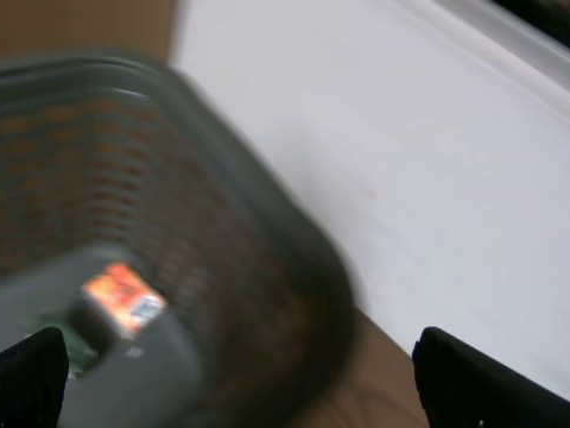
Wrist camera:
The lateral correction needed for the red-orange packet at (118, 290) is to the left.
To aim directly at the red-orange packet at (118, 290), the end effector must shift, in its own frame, down.
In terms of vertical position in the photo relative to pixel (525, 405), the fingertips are further up.
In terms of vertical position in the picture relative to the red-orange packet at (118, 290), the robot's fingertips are further down.
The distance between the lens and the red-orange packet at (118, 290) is 17 in.
